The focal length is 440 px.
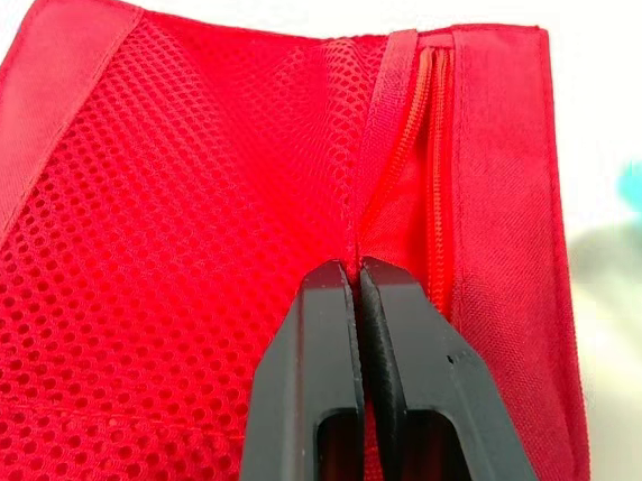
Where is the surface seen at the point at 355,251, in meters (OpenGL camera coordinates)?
(0.008, -0.003, -0.099)

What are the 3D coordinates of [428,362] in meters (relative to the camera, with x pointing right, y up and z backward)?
(0.015, -0.017, -0.064)

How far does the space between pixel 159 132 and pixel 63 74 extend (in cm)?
4.5

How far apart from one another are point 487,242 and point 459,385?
55mm

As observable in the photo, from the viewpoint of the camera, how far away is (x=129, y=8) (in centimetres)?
15.1

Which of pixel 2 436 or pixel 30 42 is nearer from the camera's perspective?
pixel 2 436

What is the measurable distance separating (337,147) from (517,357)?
2.56 inches

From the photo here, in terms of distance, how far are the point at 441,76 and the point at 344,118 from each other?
31 millimetres

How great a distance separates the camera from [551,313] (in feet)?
0.348

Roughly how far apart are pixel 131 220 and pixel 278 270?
0.046 metres

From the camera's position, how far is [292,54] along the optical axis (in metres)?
0.144

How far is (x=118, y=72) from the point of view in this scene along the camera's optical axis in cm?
14.1

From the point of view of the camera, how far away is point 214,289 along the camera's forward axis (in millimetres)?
108

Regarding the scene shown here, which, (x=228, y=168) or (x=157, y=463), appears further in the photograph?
(x=228, y=168)

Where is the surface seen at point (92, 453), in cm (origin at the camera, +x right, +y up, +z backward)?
(-4.8, -4.5, -9.1)

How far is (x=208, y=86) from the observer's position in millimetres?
141

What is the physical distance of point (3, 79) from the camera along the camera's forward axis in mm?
145

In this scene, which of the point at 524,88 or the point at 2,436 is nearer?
the point at 2,436

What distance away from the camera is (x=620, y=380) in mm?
128

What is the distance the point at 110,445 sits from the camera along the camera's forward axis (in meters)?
0.092

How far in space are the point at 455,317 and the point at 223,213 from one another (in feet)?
0.211
